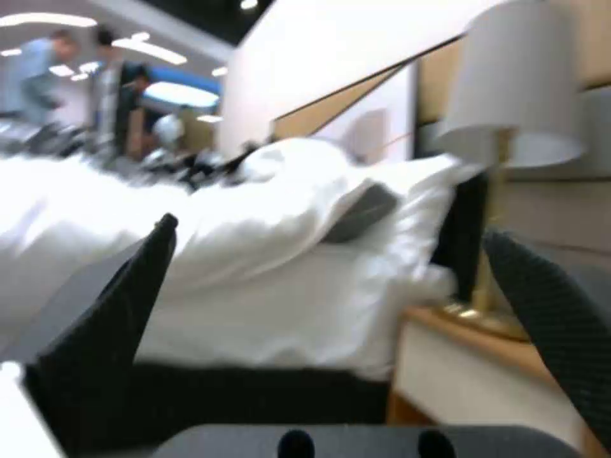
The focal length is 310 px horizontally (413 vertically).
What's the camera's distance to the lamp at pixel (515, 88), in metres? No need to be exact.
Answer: 0.64 metres
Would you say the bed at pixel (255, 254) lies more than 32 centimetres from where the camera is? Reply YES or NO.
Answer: YES
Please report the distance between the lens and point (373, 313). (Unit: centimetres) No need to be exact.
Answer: 77 centimetres
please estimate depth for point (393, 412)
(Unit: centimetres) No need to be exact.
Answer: 82 centimetres
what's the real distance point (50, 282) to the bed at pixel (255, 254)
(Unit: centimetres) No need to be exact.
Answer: 32 centimetres
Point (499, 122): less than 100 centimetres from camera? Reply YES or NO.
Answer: YES
